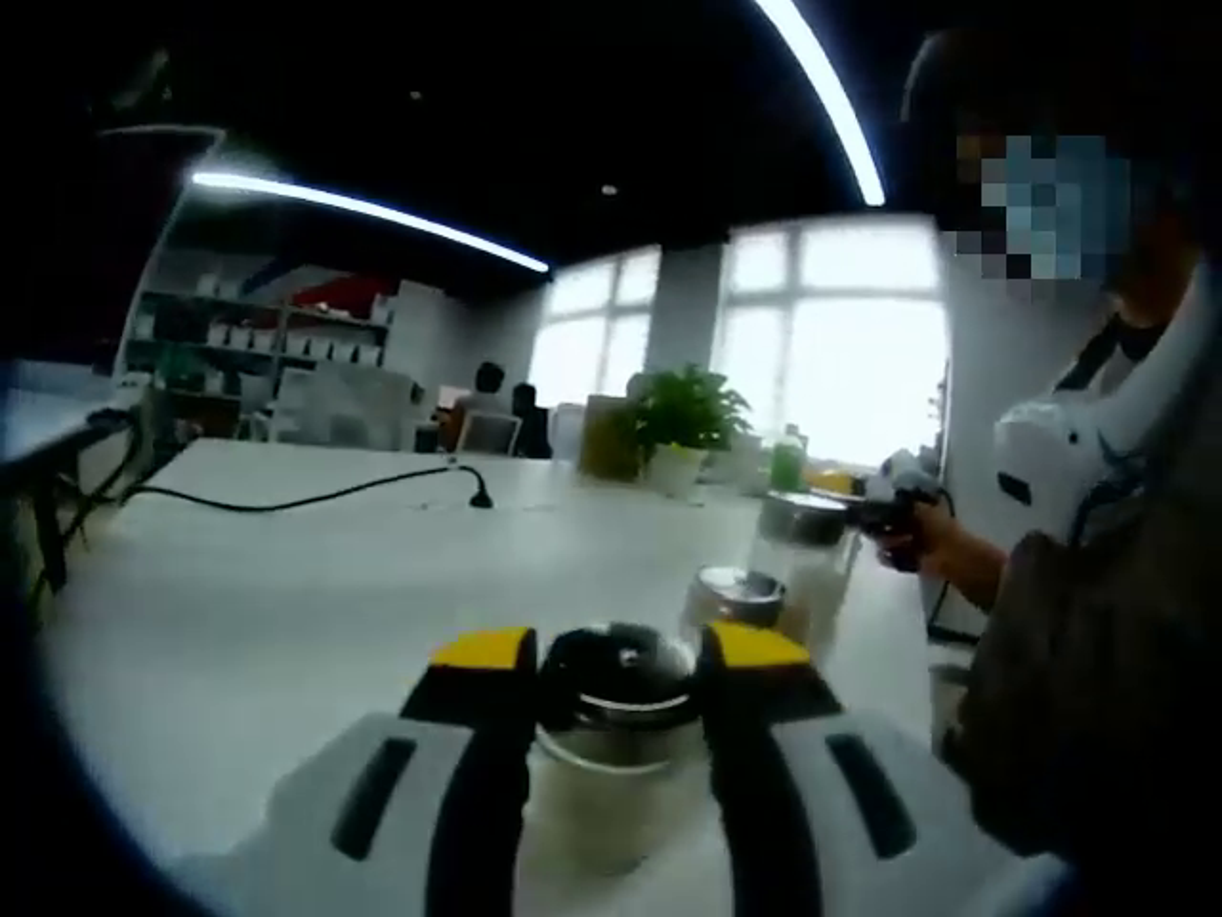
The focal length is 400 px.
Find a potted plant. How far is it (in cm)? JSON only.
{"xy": [684, 409], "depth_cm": 110.1}
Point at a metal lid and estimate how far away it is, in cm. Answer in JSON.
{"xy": [812, 520], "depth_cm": 21.3}
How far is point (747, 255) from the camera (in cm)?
276.9
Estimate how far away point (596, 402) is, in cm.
127.8
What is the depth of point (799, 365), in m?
2.49
